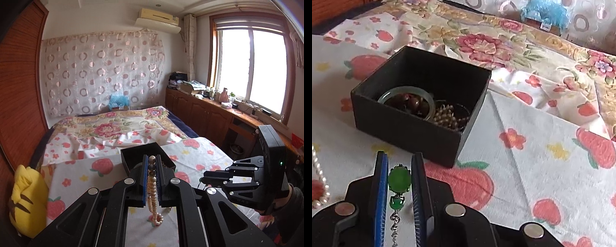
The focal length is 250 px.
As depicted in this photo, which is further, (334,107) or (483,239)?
(334,107)

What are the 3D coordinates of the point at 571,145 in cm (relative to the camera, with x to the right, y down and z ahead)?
(15.2, 3.3, 33.3)

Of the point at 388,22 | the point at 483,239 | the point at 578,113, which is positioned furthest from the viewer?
the point at 388,22

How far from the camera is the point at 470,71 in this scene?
32.5cm

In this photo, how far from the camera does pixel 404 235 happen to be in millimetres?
209

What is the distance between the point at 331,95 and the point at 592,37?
2.065m

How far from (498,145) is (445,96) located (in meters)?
0.099

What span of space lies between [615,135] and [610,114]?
125 mm

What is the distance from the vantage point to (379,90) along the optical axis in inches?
11.94

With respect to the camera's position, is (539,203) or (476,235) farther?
(539,203)

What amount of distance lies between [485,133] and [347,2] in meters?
1.180

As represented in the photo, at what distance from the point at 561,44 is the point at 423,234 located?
1368 mm

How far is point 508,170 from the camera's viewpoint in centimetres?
28.6

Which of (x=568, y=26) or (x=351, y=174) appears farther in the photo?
(x=568, y=26)

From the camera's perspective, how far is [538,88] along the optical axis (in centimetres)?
93.0

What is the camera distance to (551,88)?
93.1 cm

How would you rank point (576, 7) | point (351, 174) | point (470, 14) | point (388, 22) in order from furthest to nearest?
1. point (576, 7)
2. point (470, 14)
3. point (388, 22)
4. point (351, 174)

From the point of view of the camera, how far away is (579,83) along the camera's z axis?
1.038m

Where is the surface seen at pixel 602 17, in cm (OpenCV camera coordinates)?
(117.0, -78.2, 169.0)

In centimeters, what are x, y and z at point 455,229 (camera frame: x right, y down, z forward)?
(-0.1, 3.4, 7.8)

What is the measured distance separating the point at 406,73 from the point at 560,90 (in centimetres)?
70.3

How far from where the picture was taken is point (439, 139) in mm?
247

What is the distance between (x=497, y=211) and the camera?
246 millimetres
